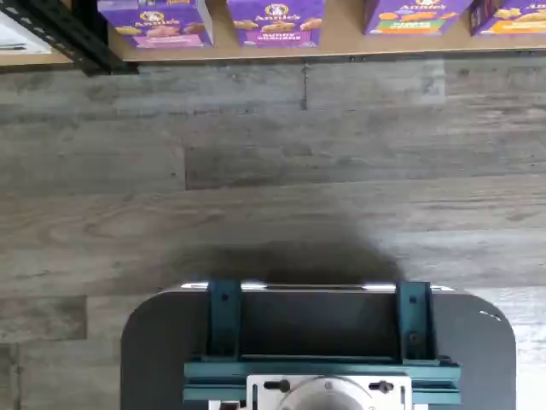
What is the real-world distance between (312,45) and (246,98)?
16.5 cm

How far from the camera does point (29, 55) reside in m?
0.936

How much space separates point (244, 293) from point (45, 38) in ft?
1.665

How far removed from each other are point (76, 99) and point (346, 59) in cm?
52.6

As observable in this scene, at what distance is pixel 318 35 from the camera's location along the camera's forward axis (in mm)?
856

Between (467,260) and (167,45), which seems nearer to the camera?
(167,45)

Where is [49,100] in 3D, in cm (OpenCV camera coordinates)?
(-44.7, -22.0, 100.2)

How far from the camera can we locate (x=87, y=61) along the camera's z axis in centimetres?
92.0

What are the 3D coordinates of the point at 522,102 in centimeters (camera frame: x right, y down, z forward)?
(45.9, -21.2, 98.2)

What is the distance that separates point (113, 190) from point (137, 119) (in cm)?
14.4

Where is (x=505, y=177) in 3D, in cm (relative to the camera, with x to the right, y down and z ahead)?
(42.6, -7.0, 98.1)

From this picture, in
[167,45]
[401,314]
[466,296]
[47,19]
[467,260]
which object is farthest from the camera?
[467,260]

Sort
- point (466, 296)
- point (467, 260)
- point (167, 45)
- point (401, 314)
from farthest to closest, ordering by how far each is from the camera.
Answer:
point (467, 260), point (167, 45), point (466, 296), point (401, 314)

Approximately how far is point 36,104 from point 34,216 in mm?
216

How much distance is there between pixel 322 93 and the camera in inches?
38.90

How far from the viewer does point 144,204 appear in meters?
0.995

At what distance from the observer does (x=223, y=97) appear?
0.993 m

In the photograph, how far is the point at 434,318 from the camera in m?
0.619

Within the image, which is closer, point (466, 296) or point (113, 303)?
point (466, 296)

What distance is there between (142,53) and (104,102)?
14.1 cm

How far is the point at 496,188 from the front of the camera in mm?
981

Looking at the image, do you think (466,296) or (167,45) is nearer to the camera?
(466,296)

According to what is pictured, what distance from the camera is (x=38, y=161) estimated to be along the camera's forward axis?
100.1 cm
